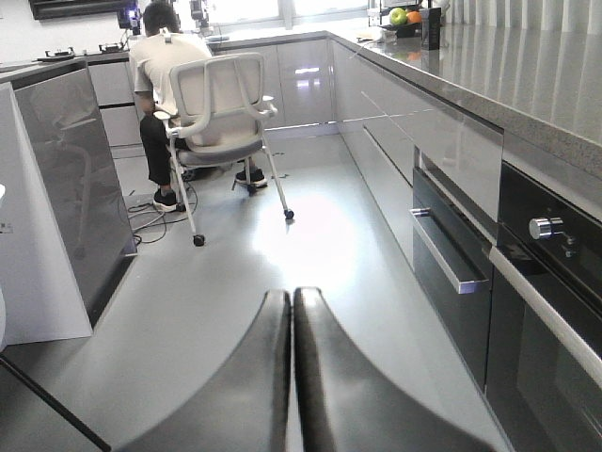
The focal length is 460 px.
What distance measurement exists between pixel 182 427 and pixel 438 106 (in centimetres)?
120.3

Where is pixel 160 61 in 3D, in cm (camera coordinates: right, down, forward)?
(-63.7, -70.4, 229.1)

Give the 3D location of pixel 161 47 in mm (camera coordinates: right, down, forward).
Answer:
(-642, -785, 2327)

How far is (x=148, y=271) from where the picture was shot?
2098 millimetres

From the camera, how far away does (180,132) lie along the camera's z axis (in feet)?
6.933

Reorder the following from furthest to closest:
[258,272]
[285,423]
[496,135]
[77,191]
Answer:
[258,272], [77,191], [496,135], [285,423]

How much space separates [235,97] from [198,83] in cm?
18.1

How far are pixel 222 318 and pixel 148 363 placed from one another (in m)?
0.299

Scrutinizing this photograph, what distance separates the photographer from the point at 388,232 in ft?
7.192

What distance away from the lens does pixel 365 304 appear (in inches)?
66.86

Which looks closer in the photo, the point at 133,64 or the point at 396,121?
the point at 396,121

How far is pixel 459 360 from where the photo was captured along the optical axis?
4.525 ft

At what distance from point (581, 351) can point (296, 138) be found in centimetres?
342.7

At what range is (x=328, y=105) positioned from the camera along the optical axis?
12.642 feet

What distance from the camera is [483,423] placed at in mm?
1177

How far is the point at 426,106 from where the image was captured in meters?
1.274

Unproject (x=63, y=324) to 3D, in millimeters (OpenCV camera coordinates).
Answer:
(-823, 433, 1699)

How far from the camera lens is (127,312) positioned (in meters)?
1.822

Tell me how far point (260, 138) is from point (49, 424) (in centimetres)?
148.6

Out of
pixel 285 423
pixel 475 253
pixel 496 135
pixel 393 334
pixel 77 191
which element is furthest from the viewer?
pixel 77 191

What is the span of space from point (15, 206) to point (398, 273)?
1388mm

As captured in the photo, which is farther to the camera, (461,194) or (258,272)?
(258,272)

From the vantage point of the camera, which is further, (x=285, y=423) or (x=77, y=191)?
(x=77, y=191)
